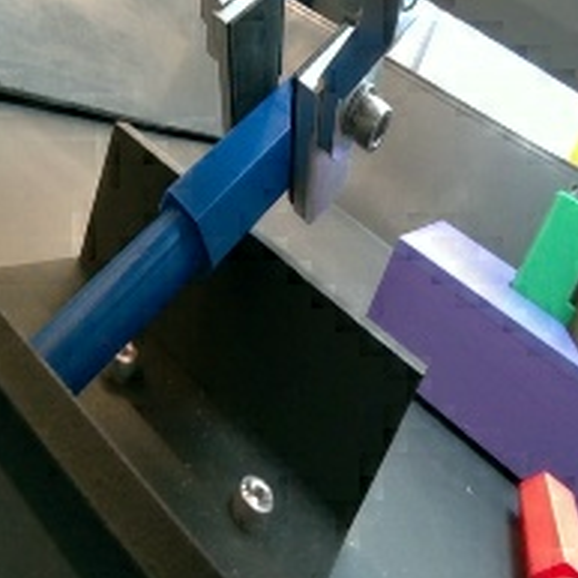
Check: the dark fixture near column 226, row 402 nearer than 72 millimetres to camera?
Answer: no
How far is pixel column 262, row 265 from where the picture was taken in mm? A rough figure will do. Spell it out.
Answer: one hundred forty-two millimetres
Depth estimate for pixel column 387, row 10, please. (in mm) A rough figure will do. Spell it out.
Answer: one hundred eight millimetres
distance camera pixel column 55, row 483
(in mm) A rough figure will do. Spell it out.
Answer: one hundred six millimetres
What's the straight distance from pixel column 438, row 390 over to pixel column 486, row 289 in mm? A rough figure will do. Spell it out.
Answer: fifty-two millimetres
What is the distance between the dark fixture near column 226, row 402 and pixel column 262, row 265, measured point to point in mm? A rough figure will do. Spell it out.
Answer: thirty-six millimetres
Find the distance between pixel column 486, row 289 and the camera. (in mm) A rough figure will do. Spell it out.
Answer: two hundred sixty-two millimetres
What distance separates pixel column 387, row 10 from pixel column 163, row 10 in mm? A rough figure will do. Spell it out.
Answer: three hundred ninety-six millimetres
